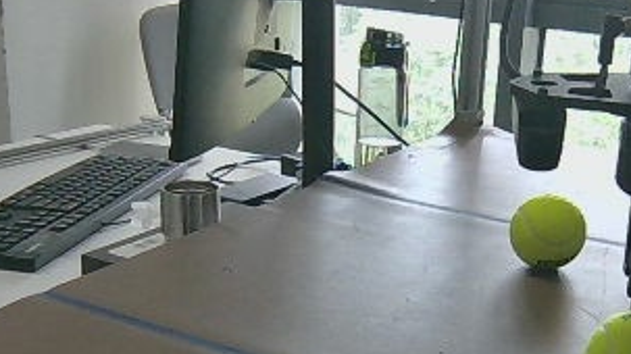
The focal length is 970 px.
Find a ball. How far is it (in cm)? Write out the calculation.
Position in the image: (544, 221)
Edge pixels: (513, 248), (582, 214)
Span in pixels = √((582 - 513)² + (248 - 214)²) = 77 px
True span ≈ 6.6 cm
Distance = focal length × true span / span in pixels = 970 × 6.6 / 77 = 83.1 cm
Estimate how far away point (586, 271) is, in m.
0.859
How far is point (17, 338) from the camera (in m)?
0.661
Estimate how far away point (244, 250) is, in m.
0.857
